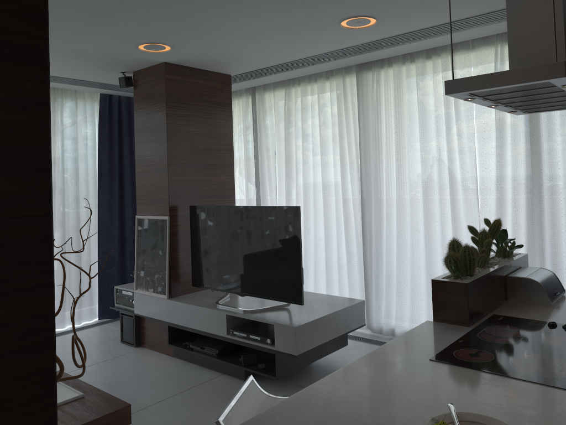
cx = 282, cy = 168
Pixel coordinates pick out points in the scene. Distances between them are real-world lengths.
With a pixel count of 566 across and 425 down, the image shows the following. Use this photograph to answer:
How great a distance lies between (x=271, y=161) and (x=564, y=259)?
3.01 meters

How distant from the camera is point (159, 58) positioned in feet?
13.6

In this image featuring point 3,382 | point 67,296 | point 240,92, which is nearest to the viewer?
point 3,382

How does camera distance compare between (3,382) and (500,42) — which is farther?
(500,42)

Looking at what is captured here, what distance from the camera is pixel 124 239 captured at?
18.8ft

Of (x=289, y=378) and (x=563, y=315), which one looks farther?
(x=289, y=378)

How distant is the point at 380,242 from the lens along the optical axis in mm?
4544

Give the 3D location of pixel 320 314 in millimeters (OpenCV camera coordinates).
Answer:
(269, 1048, 3515)

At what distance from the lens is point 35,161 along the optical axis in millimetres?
292

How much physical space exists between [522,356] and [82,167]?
4804mm

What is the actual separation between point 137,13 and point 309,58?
1.68 m

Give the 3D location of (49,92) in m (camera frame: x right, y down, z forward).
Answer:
(-0.14, -0.05, 0.30)

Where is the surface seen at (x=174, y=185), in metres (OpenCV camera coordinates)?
(-0.95, 0.14, 4.28)

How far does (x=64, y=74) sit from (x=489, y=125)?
383 centimetres

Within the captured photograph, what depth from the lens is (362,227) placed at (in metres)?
4.66

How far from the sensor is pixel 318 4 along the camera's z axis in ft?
9.89

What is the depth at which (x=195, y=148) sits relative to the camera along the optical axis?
4480 mm

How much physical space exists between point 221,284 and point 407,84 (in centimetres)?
236

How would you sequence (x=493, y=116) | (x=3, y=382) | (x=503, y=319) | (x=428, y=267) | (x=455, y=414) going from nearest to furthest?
(x=3, y=382) → (x=455, y=414) → (x=503, y=319) → (x=493, y=116) → (x=428, y=267)

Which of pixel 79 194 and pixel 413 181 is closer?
pixel 413 181

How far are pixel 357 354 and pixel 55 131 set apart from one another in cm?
375

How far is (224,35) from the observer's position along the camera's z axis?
357 centimetres

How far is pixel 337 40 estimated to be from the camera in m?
3.80
